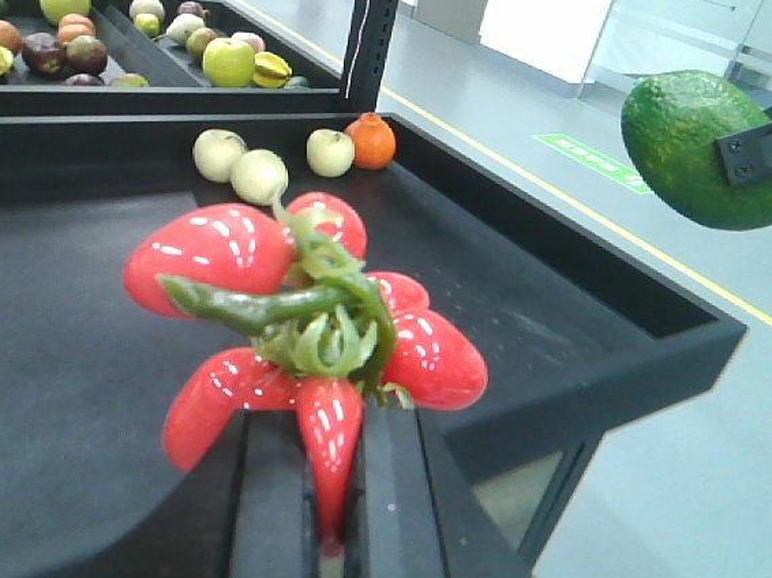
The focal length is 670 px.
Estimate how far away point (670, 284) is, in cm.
84.6
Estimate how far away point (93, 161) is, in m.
1.016
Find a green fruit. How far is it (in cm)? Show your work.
Position in the image: (677, 113)
Edge pixels: (681, 71), (721, 228)
Size in the image = sqrt((721 - 681)^2 + (228 - 71)^2) = 162 px
Real size ≈ 7.1 cm
Depth = focal length * real size / size in the image = 670 * 7.1 / 162 = 29.4 cm
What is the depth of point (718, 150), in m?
0.272
